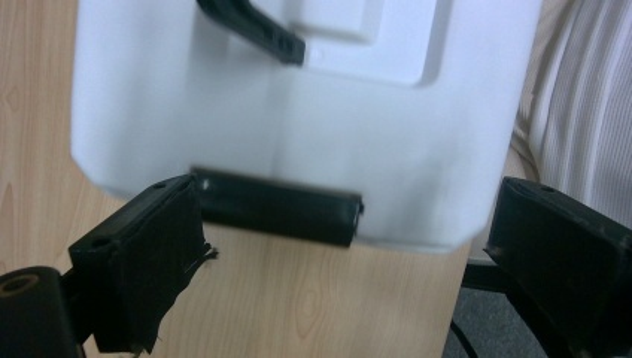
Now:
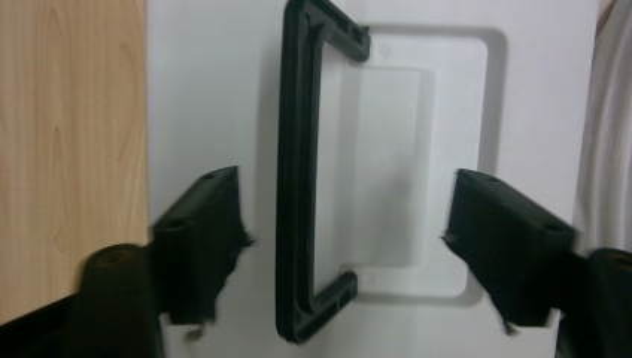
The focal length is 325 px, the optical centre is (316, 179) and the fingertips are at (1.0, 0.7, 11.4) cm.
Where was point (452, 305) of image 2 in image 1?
[407, 87]
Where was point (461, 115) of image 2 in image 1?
out of view
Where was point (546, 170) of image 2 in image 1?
out of view
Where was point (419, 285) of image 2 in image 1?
[373, 68]
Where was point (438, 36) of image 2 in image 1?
out of view
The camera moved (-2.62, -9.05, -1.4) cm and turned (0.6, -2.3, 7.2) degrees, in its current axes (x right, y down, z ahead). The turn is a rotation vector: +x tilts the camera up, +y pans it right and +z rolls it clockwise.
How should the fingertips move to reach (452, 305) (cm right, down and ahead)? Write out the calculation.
Same point in image 1: (407, 87)
Lens distortion: small
Corrected for the turn = (407, 87) rotated by (-0.6, 2.3, -7.2) degrees = (409, 78)
Shift in y = 78 - 305 = -227 px
Pixels from centre = 78 - 179 = -101 px
Depth = (focal length · move down - pixels from centre · move ahead) / shift = (325 · (-9.05) - (-101) · (-1.4)) / (-227) = (-2941.25 - 141.4) / (-227) = -3082.65 / (-227) = 13.6 cm
Right of the camera = (x - centre x) · depth / focal length = (452 - 316) · 13.6 / 325 = 5.7 cm
Down from the camera = (y - centre y) · depth / focal length = (305 - 179) · 13.6 / 325 = 5.3 cm
Offset = (right, down, depth) - fingertips = (5.7, 5.3, 13.6) - (1.0, 0.7, 11.4) = (4.7, 4.6, 2.2) cm
Between the fingers? no
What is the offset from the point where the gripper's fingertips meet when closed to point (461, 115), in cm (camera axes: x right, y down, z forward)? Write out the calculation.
Same point in image 1: out of view, so can't triangulate
Estimated depth ≈ 13.4 cm
Right of the camera = (x - centre x) · depth / focal length = (461 - 316) · 13.4 / 325 = 6.0 cm
Down from the camera = (y - centre y) · depth / focal length = (115 - 179) · 13.4 / 325 = -2.6 cm
Offset = (right, down, depth) - fingertips = (6.0, -2.6, 13.4) - (1.0, 0.7, 11.4) = (5.0, -3.3, 2.0) cm
Between the fingers? no
